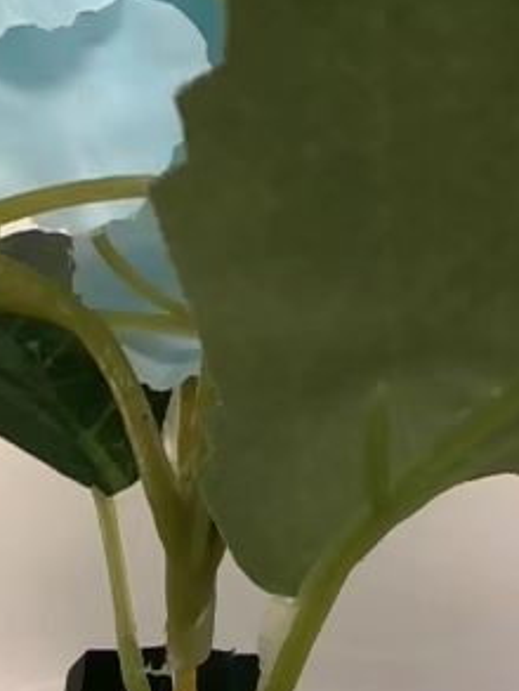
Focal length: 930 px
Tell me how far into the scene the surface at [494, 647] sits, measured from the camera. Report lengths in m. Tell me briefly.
The range from the camera to the surface at [494, 647] is 0.296 m.
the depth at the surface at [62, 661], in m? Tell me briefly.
Looking through the camera, the surface at [62, 661] is about 0.276 m away.
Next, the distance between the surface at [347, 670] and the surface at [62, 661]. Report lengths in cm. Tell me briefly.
As the crow flies, the surface at [347, 670] to the surface at [62, 661] is 8.3 cm.
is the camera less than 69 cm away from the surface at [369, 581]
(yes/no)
yes
